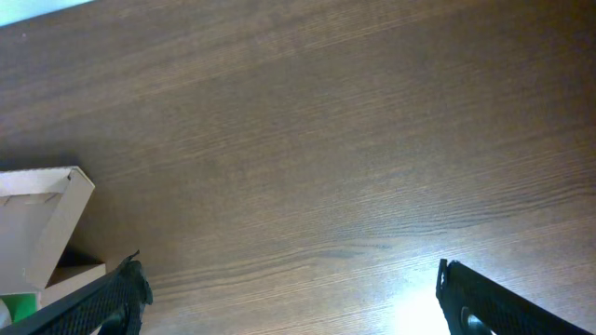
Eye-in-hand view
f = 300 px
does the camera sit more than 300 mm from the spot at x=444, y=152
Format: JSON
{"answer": true}

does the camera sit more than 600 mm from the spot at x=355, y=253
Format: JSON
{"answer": false}

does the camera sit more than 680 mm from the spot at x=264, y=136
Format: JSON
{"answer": false}

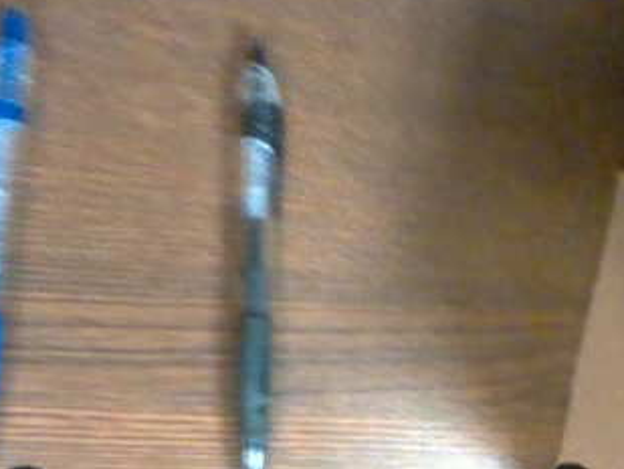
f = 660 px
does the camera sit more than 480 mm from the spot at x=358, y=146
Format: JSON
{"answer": false}

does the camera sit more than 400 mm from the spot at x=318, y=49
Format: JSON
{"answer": false}

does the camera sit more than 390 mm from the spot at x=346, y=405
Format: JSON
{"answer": false}

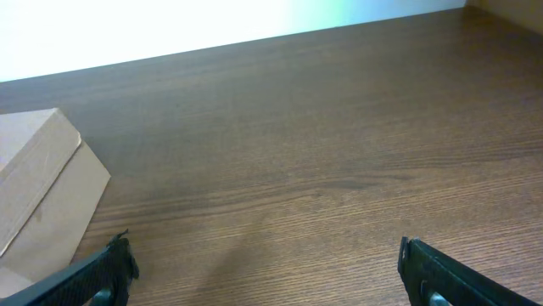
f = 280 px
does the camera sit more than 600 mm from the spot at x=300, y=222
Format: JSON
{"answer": false}

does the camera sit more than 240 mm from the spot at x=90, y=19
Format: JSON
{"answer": true}

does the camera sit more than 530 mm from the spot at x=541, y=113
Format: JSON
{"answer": false}

